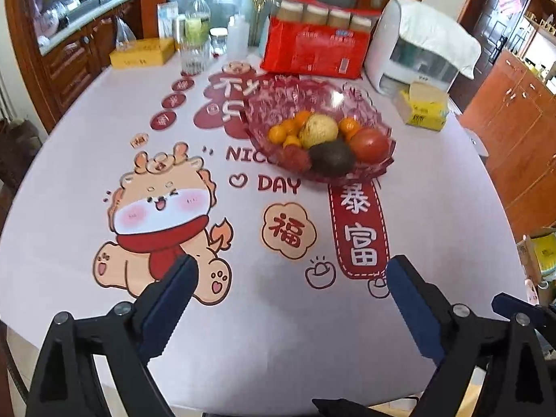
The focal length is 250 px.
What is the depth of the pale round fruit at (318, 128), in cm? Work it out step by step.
Actual span ~ 6.7 cm
Edges: (299, 135), (336, 122)
Span in the image = sqrt((336 - 299)**2 + (135 - 122)**2) = 39 px
Depth = focal length * actual span / span in the image = 250 * 6.7 / 39 = 42.9 cm
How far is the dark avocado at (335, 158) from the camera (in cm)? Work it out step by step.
Actual span ~ 6.7 cm
Edges: (310, 166), (352, 153)
Span in the image = sqrt((352 - 310)**2 + (166 - 153)**2) = 44 px
Depth = focal length * actual span / span in the image = 250 * 6.7 / 44 = 38.1 cm
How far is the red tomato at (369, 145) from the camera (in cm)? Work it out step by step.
Actual span ~ 6.2 cm
Edges: (356, 132), (384, 160)
Span in the image = sqrt((384 - 356)**2 + (160 - 132)**2) = 40 px
Depth = focal length * actual span / span in the image = 250 * 6.2 / 40 = 38.8 cm
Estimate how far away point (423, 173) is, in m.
0.494
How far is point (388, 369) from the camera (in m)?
0.257
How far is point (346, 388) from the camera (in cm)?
23.8
